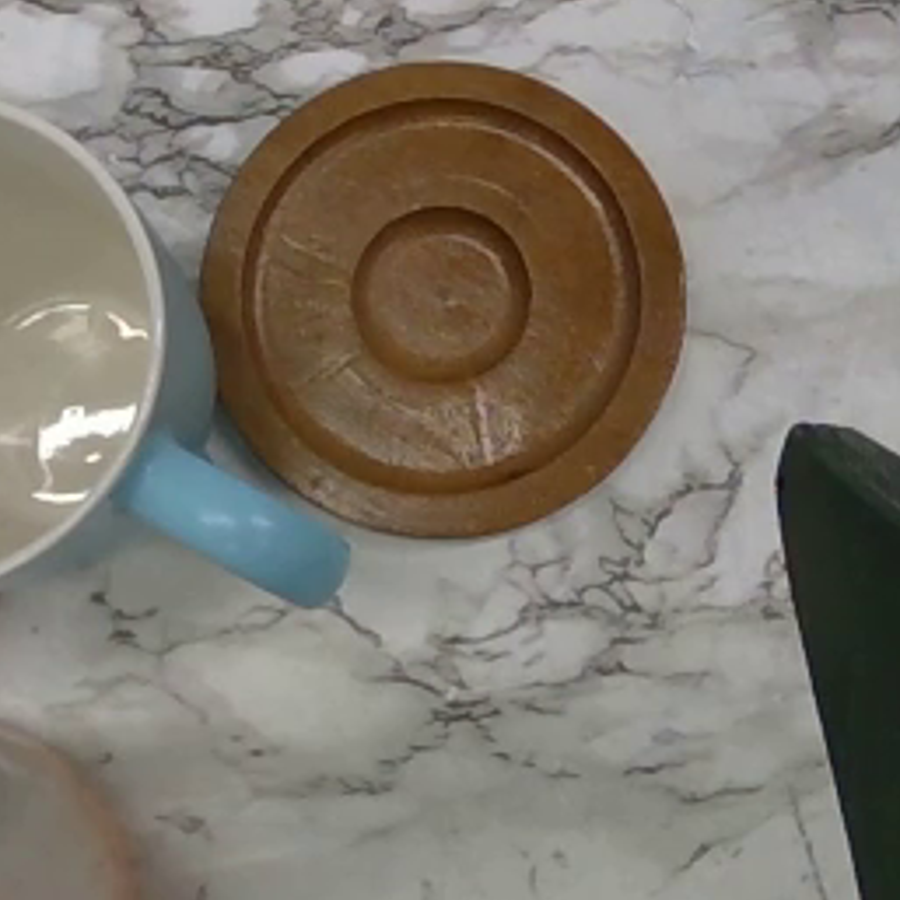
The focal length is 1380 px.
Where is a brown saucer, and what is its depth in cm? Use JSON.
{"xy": [446, 260], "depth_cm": 31.6}
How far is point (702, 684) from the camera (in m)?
0.302
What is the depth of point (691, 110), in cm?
32.8
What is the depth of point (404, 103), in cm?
31.9
